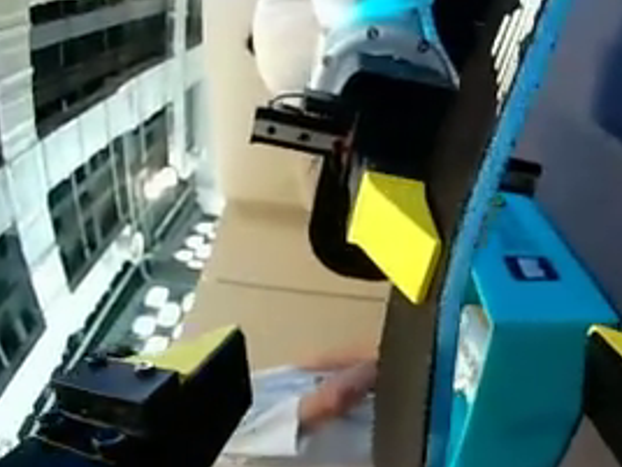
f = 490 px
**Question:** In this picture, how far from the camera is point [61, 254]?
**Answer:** 629 centimetres

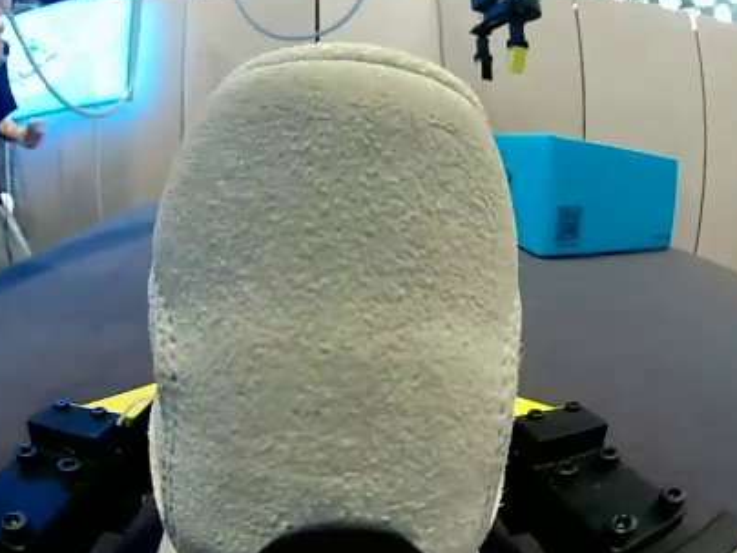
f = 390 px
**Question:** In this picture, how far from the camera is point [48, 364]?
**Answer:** 17 centimetres

